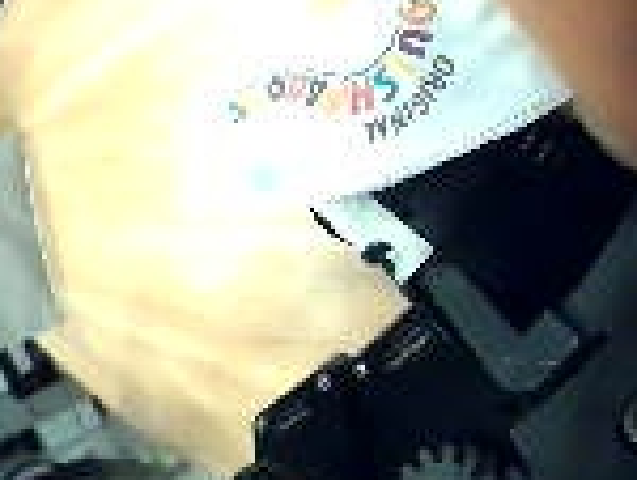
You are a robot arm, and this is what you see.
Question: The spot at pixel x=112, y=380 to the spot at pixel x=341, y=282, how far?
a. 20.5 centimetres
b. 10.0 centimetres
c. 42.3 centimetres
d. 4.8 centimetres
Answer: c

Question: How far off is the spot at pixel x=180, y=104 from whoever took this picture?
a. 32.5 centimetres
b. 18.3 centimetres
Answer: b

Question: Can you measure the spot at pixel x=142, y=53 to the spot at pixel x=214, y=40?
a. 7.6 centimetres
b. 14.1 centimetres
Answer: a

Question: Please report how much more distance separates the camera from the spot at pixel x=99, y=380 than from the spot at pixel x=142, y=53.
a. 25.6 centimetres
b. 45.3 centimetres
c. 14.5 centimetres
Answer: a

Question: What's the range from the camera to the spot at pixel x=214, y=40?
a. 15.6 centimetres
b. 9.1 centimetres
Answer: a

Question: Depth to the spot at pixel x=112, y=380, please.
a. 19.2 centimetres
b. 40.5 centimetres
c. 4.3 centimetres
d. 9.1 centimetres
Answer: b

